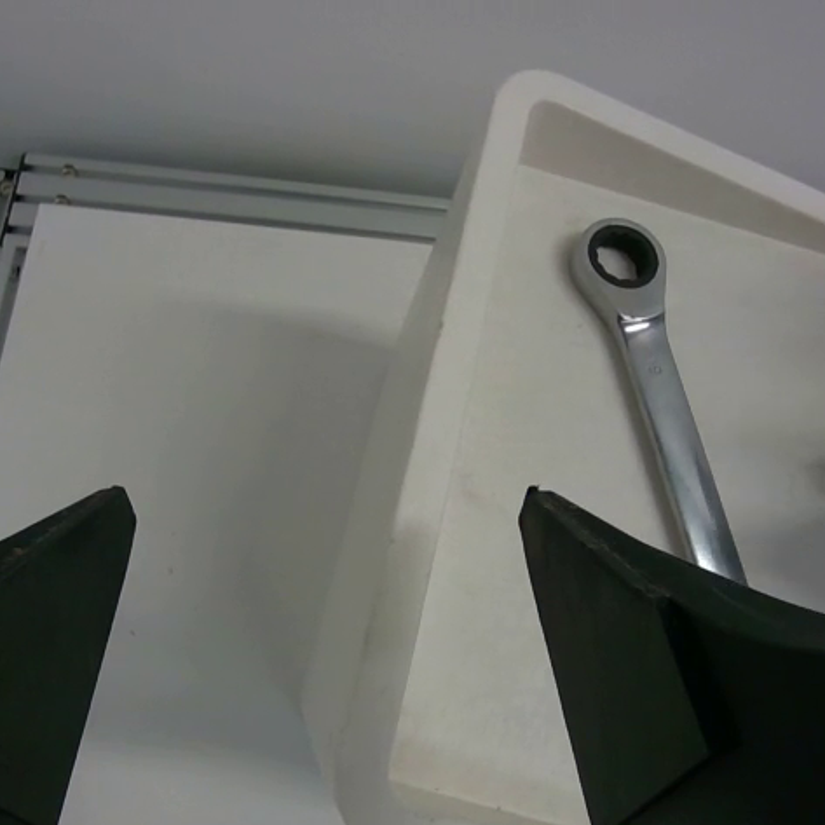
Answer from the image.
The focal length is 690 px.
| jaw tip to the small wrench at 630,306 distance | 0.167 metres |
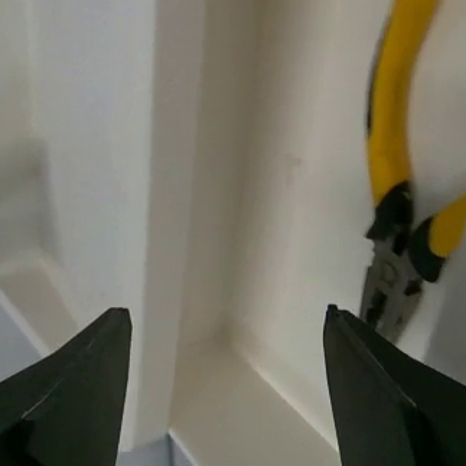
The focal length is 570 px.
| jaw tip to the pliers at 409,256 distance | 0.109 metres |
